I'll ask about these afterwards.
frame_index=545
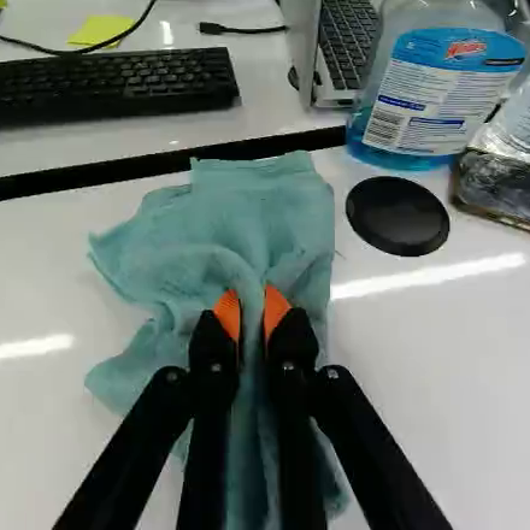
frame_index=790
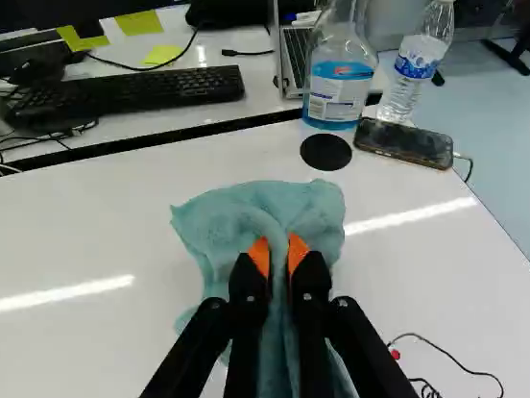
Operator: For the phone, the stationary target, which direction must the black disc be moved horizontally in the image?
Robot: right
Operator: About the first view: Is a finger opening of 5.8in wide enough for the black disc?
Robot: yes
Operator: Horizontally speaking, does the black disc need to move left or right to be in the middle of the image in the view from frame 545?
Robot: left
